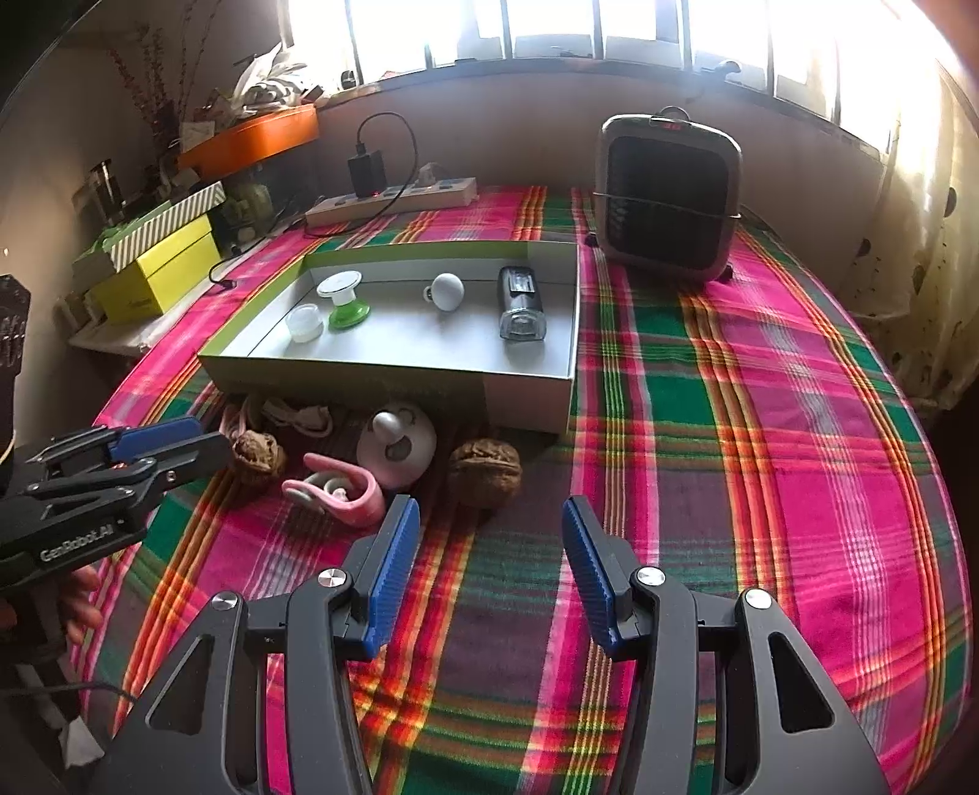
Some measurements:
The real-world width of the walnut near 484,468 is close to 3cm.
